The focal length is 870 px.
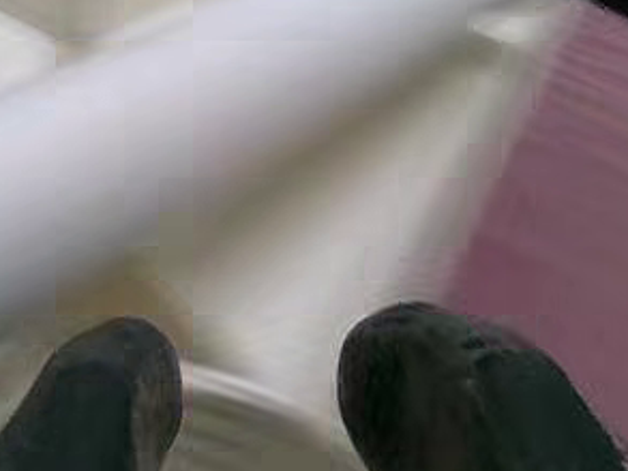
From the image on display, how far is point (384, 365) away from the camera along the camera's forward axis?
0.300ft

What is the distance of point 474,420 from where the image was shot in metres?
0.072

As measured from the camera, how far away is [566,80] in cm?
41.1

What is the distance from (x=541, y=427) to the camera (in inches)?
2.73

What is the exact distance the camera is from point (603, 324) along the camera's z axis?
254mm

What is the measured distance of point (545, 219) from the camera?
11.48 inches

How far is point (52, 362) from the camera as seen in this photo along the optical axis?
0.254 feet
